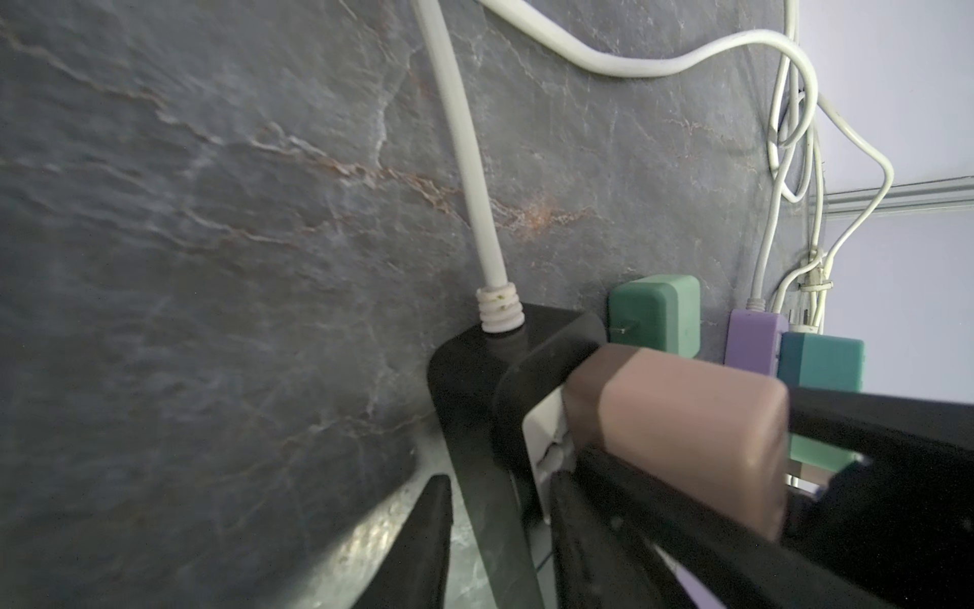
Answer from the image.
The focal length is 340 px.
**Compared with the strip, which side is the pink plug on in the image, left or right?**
Right

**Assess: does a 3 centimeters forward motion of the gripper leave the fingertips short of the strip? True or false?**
False

